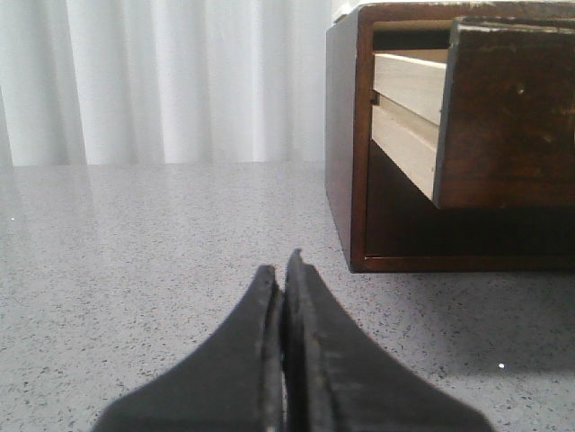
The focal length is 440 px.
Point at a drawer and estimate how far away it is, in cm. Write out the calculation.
Pixel: (473, 117)
Edges: (473, 18), (473, 207)
Span in pixels = 207 - 18 = 189 px
Real span ≈ 7.9 cm
Distance = focal length × real span / span in pixels = 440 × 7.9 / 189 = 18.4 cm
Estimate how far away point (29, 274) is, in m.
0.39
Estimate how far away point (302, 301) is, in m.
0.09
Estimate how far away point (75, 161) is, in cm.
79.5
